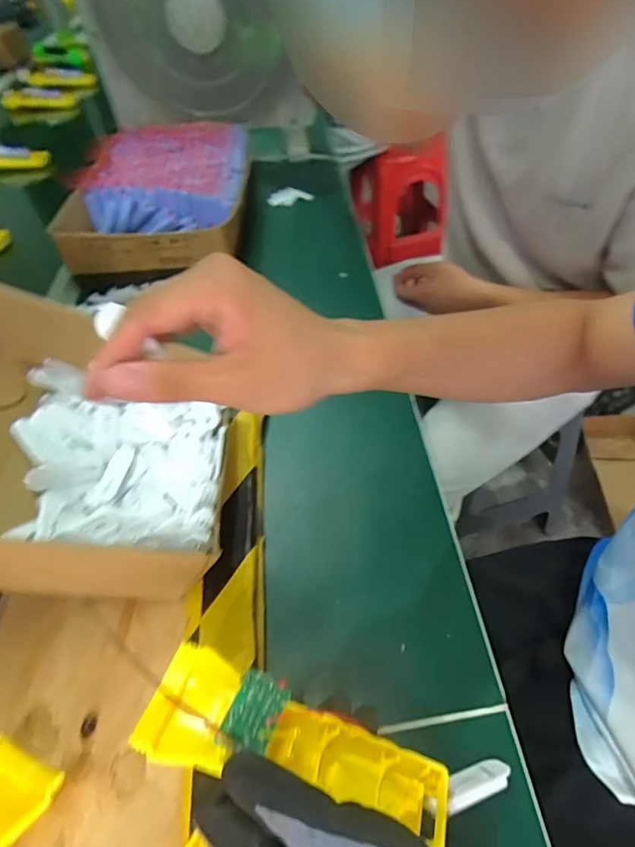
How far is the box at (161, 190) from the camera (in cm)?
74.3
